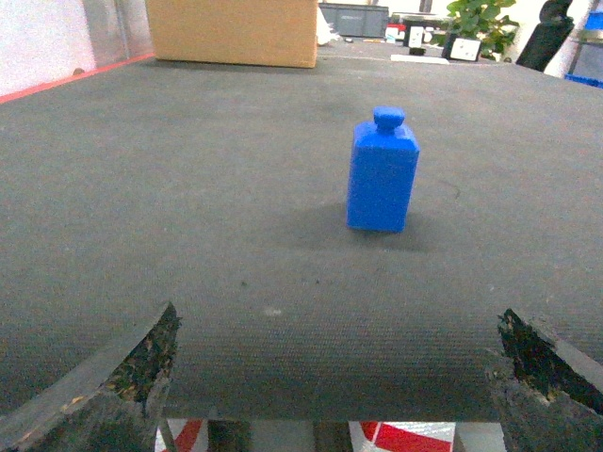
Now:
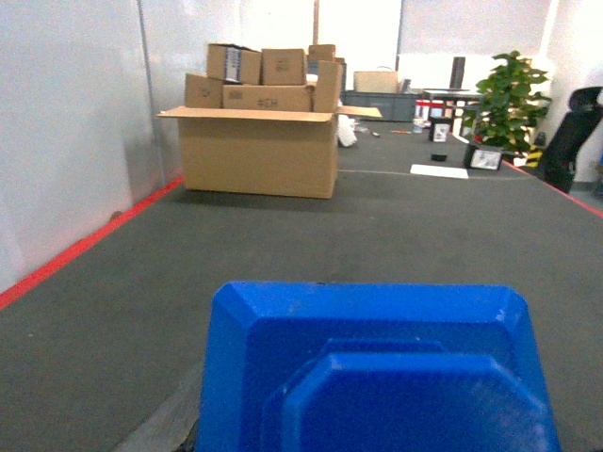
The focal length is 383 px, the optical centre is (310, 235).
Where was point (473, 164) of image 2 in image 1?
[453, 54]
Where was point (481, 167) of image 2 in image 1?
[461, 57]
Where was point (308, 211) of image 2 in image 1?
[293, 73]
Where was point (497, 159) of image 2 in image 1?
[476, 49]
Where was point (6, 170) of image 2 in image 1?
out of view
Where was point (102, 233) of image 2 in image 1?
[67, 81]
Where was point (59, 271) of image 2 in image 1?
[25, 97]
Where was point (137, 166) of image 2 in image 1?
[98, 21]
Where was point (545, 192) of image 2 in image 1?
[525, 72]
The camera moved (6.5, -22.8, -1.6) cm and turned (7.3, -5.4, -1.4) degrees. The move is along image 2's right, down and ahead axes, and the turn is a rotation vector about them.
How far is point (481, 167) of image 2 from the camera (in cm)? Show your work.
Match in image 1: (461, 57)
Lens distortion: small
Corrected for the turn = (461, 57) rotated by (-7.3, 5.4, 1.4) degrees = (499, 111)
Shift in y = 111 - 167 = -56 px
Pixels from centre = 111 - 235 = -124 px
Depth = (focal length * move down - pixels from centre * move ahead) / shift = (383 * (-22.8) - (-124) * (-1.6)) / (-56) = (-8732.4 - 198.4) / (-56) = -8930.8 / (-56) = 159.5 cm
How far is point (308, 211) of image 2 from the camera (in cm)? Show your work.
Match in image 1: (293, 73)
Lens distortion: small
Corrected for the turn = (293, 73) rotated by (-7.3, 5.4, 1.4) degrees = (332, 128)
Shift in y = 128 - 211 = -83 px
Pixels from centre = 128 - 235 = -107 px
Depth = (focal length * move down - pixels from centre * move ahead) / shift = (383 * (-22.8) - (-107) * (-1.6)) / (-83) = (-8732.4 - 171.2) / (-83) = -8903.6 / (-83) = 107.3 cm
